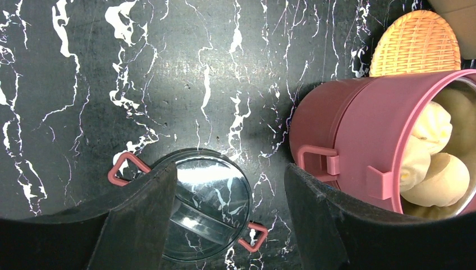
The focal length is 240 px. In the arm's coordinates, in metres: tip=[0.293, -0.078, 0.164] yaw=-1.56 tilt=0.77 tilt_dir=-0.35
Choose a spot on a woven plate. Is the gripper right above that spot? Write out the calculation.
Woven plate: pixel (417, 49)
Where the gripper would land: (190, 132)
Gap right in the picture ≈ 0.337 m
Gap up in the picture ≈ 0.112 m
Picture right, in the arm's axes = (cos(yaw), sin(yaw)) = (cos(-1.56), sin(-1.56)) = (0.011, -1.000)
Picture up, in the arm's axes = (-sin(yaw), cos(yaw)) = (1.000, 0.011)
Move = gap right × picture right + gap up × picture up = 0.337 × (0.011, -1.000) + 0.112 × (1.000, 0.011) = (0.116, -0.336) m
Goal = tip + move = (0.293, -0.078) + (0.116, -0.336) = (0.409, -0.414) m
Length of the move = √(0.116² + (-0.336)²) = 0.355 m
Lined up (within 0.02 m)? 0.355 ≥ 0.02, so no
